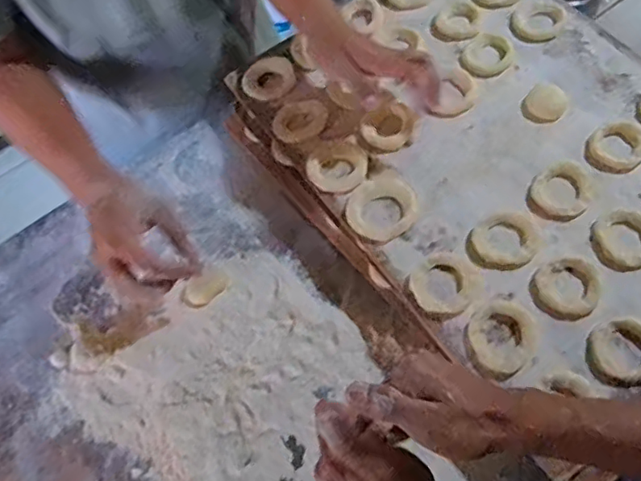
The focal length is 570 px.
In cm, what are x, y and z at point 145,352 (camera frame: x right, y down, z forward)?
(-18.0, 11.7, 64.2)

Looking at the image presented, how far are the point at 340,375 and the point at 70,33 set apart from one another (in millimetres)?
476

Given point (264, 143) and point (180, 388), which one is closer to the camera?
point (180, 388)

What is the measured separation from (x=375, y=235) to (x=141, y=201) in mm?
238

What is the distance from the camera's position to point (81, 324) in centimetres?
68.2

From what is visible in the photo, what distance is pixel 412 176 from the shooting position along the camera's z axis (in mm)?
623

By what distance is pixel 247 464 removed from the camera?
1.912ft

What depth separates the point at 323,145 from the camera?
2.173ft

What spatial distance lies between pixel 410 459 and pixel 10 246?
55.3 cm

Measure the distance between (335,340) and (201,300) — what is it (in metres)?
0.158

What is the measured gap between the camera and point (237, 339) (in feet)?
2.060

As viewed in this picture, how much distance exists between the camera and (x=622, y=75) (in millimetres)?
632

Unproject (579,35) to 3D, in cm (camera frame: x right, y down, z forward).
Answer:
(32.3, -25.7, 66.7)

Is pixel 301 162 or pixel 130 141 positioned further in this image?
pixel 130 141

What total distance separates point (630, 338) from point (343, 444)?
29.6 cm

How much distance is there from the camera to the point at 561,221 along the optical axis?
56.2 cm

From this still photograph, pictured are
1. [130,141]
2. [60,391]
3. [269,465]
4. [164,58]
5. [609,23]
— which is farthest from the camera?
[609,23]

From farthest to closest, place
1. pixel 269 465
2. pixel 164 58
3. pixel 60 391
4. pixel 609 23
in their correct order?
pixel 609 23 → pixel 164 58 → pixel 60 391 → pixel 269 465

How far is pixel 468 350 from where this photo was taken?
0.531 metres

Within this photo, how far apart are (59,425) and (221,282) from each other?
0.209m

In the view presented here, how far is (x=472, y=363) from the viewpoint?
1.725 feet

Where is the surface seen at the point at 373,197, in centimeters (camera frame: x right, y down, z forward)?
(5.9, -4.6, 61.4)

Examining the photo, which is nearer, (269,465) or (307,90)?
(269,465)
